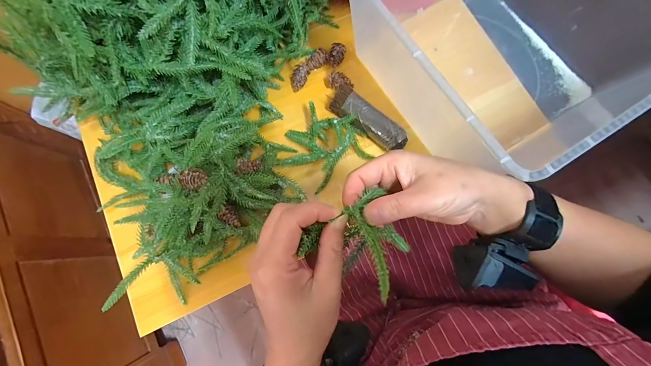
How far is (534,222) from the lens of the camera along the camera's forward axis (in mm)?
224

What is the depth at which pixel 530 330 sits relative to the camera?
19.5cm

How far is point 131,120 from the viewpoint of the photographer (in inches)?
14.09

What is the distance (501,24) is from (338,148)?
341 mm

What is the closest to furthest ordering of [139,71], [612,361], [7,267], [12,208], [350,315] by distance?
1. [612,361]
2. [139,71]
3. [350,315]
4. [7,267]
5. [12,208]

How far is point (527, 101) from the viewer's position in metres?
0.396

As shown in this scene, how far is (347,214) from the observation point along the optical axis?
7.83 inches

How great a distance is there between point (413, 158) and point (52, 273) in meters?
0.709

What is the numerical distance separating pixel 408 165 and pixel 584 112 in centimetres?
35.2

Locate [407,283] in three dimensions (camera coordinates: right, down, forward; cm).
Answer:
(11.7, 14.4, 40.3)

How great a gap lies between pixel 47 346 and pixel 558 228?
2.453 ft

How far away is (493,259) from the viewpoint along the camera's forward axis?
228 mm

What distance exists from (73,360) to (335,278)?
61.4 centimetres

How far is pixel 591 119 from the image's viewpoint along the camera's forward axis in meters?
0.393

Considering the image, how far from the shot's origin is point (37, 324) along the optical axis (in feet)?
1.581

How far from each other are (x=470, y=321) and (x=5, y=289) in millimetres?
693

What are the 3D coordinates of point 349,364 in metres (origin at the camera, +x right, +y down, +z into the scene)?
(0.020, 0.152, 0.235)

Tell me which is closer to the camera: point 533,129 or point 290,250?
point 290,250

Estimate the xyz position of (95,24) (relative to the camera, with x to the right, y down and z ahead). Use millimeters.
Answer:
(-220, -152, 270)

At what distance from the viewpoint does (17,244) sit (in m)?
0.517

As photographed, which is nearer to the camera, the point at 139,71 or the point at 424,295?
the point at 139,71

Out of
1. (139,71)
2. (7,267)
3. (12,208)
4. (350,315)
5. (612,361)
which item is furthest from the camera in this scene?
(12,208)

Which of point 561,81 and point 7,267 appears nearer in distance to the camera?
point 561,81
